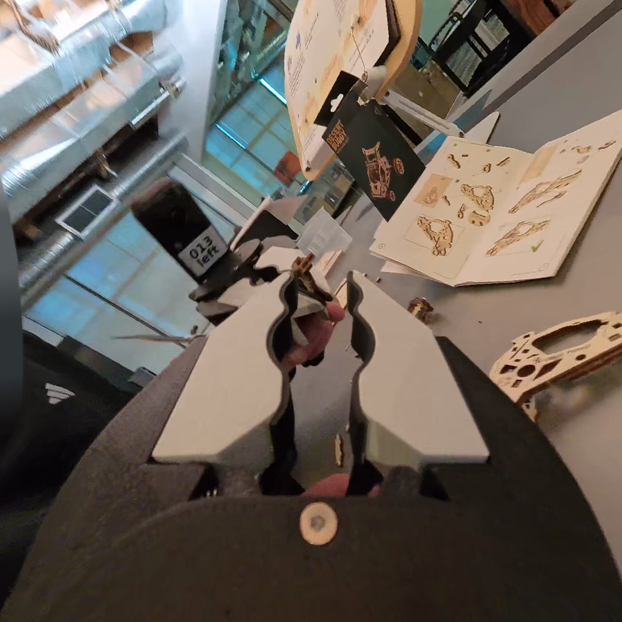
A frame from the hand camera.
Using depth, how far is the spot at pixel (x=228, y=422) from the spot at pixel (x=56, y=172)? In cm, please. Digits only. 407.6
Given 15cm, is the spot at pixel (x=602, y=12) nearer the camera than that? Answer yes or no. no
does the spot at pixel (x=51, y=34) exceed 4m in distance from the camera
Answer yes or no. no
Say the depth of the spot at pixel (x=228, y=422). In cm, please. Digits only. 7.0
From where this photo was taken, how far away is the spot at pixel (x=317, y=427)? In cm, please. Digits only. 34.3
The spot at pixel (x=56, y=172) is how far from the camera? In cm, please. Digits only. 309.8
